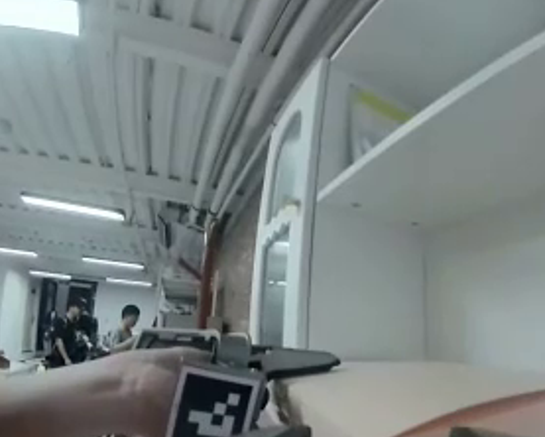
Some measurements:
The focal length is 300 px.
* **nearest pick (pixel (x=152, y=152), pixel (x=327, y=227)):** pixel (x=327, y=227)
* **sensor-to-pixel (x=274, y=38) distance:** 5.5 feet
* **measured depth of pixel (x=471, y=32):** 1.4 feet
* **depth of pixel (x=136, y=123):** 8.3 feet
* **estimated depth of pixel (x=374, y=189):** 1.3 feet
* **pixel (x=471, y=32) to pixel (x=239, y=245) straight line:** 8.4 feet
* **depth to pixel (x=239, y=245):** 9.3 feet
